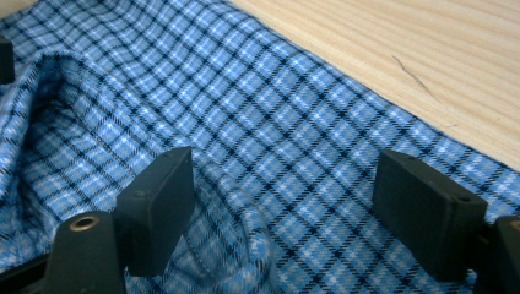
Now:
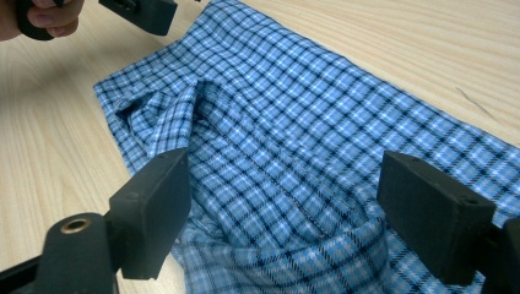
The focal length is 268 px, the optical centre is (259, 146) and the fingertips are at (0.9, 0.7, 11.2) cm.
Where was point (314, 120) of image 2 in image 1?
[210, 107]
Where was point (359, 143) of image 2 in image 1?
[264, 138]
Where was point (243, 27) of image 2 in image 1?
out of view
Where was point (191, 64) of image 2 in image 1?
[60, 30]
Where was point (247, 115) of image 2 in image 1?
[123, 104]
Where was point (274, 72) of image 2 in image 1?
[166, 40]
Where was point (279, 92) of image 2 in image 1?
[172, 68]
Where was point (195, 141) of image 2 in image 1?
[51, 141]
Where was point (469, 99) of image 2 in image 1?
[405, 70]
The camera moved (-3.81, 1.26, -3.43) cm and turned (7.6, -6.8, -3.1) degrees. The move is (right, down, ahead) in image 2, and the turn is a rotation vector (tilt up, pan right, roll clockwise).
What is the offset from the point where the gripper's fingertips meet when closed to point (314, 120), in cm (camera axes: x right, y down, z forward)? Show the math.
In image 1: (210, 107)
Lens distortion: small
Without the rotation = (210, 107) rotated by (-7.6, 6.8, 3.1) degrees = (244, 141)
Shift in x = 244 - 314 = -70 px
Pixels from centre = 244 - 259 = -15 px
Depth = (focal length * move right - pixels from centre * move ahead) / shift = (268 * (-3.81) - (-15) * (-3.43)) / (-70) = (-1021.08 - 51.45) / (-70) = -1072.53 / (-70) = 15.3 cm
Right of the camera = (x - centre x) * depth / focal length = (314 - 259) * 15.3 / 268 = 3.1 cm
Down from the camera = (y - centre y) * depth / focal length = (120 - 146) * 15.3 / 268 = -1.5 cm
Offset = (right, down, depth) - fingertips = (3.1, -1.5, 15.3) - (0.9, 0.7, 11.2) = (2.2, -2.2, 4.1) cm
Between the fingers? no
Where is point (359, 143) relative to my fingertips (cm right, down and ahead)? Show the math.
In image 1: (264, 138)
Lens distortion: small
Without the rotation = (264, 138) rotated by (-7.6, 6.8, 3.1) degrees = (296, 175)
Shift in x = 296 - 359 = -63 px
Pixels from centre = 296 - 259 = 37 px
Depth = (focal length * move right - pixels from centre * move ahead) / shift = (268 * (-3.81) - 37 * (-3.43)) / (-63) = (-1021.08 - (-126.91)) / (-63) = -894.17 / (-63) = 14.2 cm
Right of the camera = (x - centre x) * depth / focal length = (359 - 259) * 14.2 / 268 = 5.3 cm
Down from the camera = (y - centre y) * depth / focal length = (143 - 146) * 14.2 / 268 = -0.2 cm
Offset = (right, down, depth) - fingertips = (5.3, -0.2, 14.2) - (0.9, 0.7, 11.2) = (4.4, -0.9, 3.0) cm
Between the fingers? no
